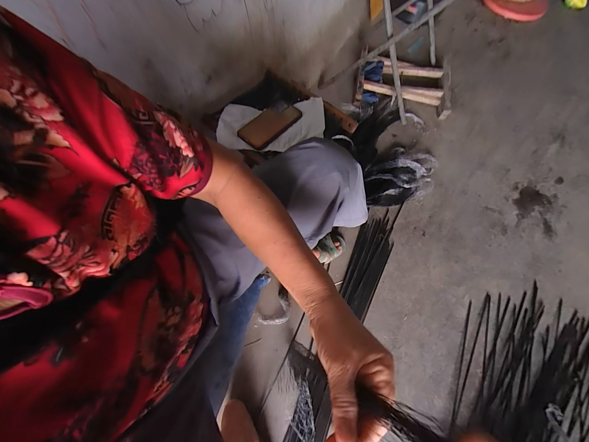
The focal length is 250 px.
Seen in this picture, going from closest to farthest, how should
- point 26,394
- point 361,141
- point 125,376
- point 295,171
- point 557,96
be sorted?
point 26,394 → point 125,376 → point 295,171 → point 361,141 → point 557,96

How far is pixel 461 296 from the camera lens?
2.435ft

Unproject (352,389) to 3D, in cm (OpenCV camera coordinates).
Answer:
(5.0, 14.6, 21.7)

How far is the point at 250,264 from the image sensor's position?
430 mm

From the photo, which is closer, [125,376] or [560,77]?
[125,376]

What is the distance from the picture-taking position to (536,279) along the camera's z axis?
2.500 ft

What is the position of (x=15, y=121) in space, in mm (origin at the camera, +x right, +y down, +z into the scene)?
(-164, -59, 148)

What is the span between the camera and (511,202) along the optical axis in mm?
860

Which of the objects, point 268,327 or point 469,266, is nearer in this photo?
point 268,327

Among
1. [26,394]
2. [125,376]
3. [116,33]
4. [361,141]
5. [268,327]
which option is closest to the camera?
[26,394]

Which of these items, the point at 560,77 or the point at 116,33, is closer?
the point at 116,33

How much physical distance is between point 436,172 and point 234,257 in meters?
0.794

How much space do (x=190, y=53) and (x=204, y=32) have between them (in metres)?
0.059

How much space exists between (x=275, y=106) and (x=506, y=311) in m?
0.873

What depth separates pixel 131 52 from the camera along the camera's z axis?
0.452 m

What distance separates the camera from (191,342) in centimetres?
36.8

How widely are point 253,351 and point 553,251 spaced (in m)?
0.982

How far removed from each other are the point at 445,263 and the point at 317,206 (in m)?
0.603

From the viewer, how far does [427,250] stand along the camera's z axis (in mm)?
792

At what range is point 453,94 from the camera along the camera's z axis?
1016 millimetres

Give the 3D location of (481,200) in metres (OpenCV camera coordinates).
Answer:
(0.645, -0.072, 0.863)

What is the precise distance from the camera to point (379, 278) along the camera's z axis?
2.480 feet

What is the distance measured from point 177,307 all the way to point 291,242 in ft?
0.559
